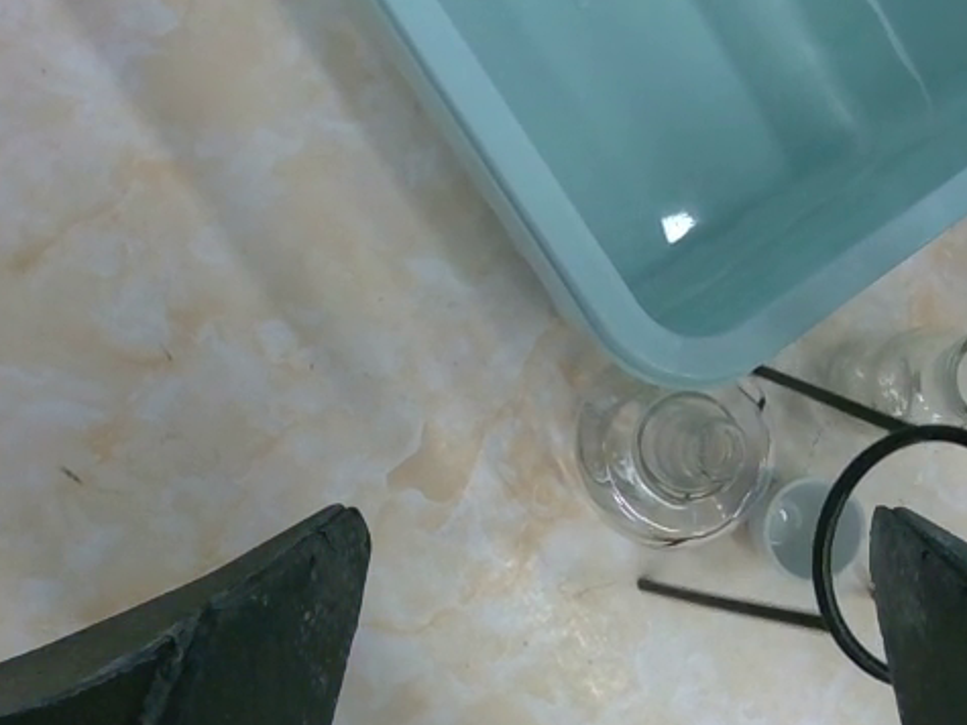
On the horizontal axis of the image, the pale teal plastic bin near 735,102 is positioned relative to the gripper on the right.
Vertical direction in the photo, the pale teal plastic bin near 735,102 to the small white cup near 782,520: down.
